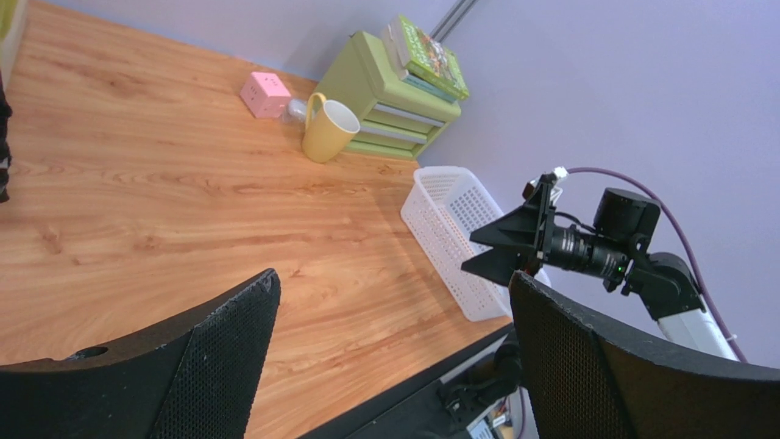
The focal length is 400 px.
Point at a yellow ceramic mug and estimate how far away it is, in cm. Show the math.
Position in the image: (334, 127)
Edge pixels: (303, 151), (342, 104)
Span in pixels = sqrt((342 - 303)^2 + (151 - 104)^2) = 61 px
True span: about 11.8 cm
Depth = focal length * true span / span in pixels = 400 * 11.8 / 61 = 77.4 cm
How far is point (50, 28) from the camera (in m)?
0.565
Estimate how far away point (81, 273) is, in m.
0.413
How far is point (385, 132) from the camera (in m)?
0.889
